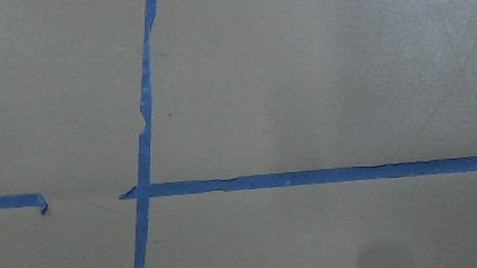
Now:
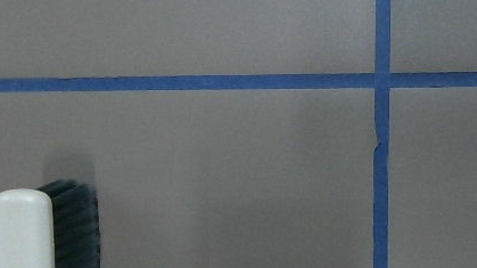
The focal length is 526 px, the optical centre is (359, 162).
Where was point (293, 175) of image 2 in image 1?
out of view
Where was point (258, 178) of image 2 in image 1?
out of view
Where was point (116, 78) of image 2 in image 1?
[428, 162]
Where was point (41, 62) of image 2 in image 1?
[344, 152]
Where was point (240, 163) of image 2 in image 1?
out of view
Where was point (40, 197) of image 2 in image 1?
out of view
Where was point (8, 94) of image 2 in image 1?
[311, 187]
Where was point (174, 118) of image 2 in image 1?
out of view
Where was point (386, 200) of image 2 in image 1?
out of view
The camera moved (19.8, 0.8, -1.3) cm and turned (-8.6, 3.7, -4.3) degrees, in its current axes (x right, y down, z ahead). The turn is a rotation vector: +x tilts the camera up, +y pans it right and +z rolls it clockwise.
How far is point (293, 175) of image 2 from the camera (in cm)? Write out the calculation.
Match in image 1: out of view, so can't triangulate
Depth by eye ≈ 35.8 cm
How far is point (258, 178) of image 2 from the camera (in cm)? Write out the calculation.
Match in image 1: out of view, so can't triangulate
Depth by eye ≈ 36.0 cm
